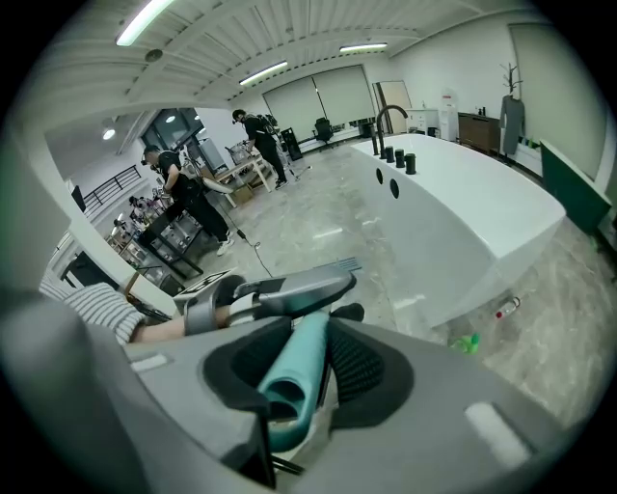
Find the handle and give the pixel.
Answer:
[295,371]

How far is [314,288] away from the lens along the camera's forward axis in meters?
0.116

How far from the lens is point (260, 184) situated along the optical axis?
3.604m

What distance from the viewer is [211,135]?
13.398 ft

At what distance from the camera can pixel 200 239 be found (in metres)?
2.243

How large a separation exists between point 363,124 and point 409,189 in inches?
210.14

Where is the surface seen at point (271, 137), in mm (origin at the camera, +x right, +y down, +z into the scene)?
(-699, -1961, 2227)

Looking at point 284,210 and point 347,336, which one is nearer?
point 347,336

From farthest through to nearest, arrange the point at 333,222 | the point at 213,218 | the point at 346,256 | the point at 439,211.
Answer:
the point at 213,218, the point at 333,222, the point at 346,256, the point at 439,211

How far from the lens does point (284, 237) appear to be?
152.3 centimetres

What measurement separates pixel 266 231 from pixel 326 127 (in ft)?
15.118

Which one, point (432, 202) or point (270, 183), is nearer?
point (432, 202)

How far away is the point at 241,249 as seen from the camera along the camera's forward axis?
66.05 inches

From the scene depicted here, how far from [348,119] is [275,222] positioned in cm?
507.9

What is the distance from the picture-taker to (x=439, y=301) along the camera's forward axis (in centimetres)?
46.6

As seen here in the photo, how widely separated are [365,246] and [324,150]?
15.194 feet

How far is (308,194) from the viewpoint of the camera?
2099mm

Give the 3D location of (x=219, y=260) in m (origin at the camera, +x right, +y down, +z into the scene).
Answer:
(-1.174, 0.180, 1.703)
